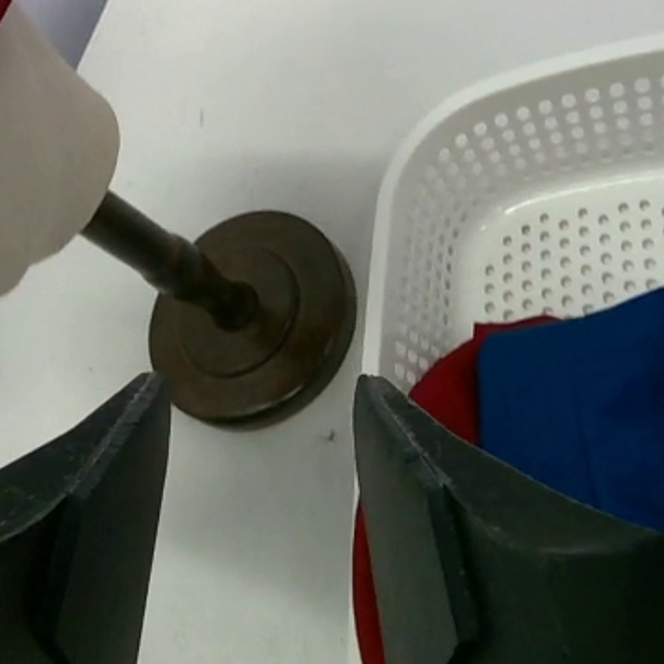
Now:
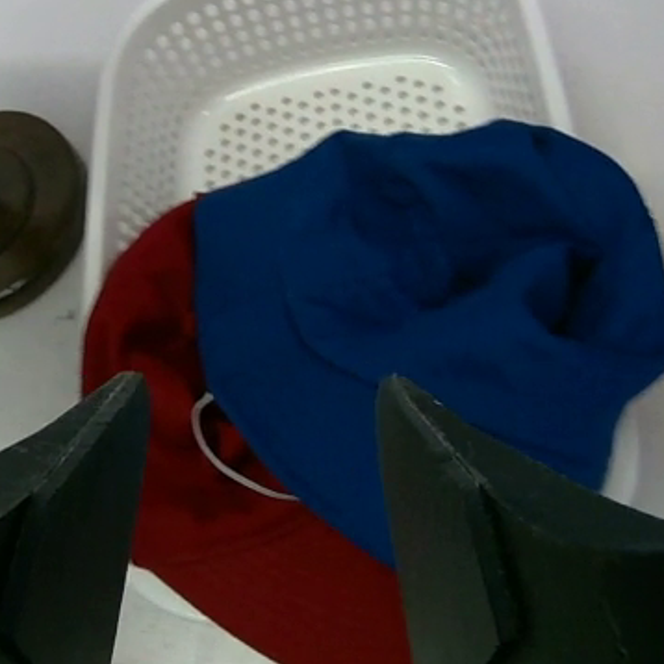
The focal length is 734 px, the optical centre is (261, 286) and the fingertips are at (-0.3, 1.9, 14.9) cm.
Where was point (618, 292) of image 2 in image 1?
out of view
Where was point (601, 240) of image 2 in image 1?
out of view
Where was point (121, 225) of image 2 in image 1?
[397, 365]
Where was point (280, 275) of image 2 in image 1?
[585, 453]
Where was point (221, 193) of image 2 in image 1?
[508, 331]
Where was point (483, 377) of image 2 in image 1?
out of view
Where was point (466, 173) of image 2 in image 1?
out of view
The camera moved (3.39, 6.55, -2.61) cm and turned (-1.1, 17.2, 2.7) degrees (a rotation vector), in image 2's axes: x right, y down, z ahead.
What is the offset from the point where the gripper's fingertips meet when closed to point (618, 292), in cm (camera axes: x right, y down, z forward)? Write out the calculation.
In image 1: out of view, so can't triangulate
Depth ≈ 27.3 cm
Right of the camera = (x - centre x) * depth / focal length = (618 - 261) * 27.3 / 734 = 13.3 cm
Down from the camera = (y - centre y) * depth / focal length = (292 - 286) * 27.3 / 734 = 0.2 cm
From the fingertips = (right, down, depth) - fingertips = (13.3, 0.2, 27.3) - (-0.3, 1.9, 14.9) = (13.6, -1.7, 12.4) cm
If I closed now, would that point be between the fingertips? no
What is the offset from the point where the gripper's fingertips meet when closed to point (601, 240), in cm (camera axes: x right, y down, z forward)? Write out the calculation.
In image 1: out of view, so can't triangulate
Depth ≈ 28.8 cm
Right of the camera ≈ 13.5 cm
Down from the camera ≈ -1.9 cm
From the fingertips = (right, down, depth) - fingertips = (13.5, -1.9, 28.8) - (-0.3, 1.9, 14.9) = (13.8, -3.8, 13.9) cm
If I closed now, would that point be between the fingertips? no
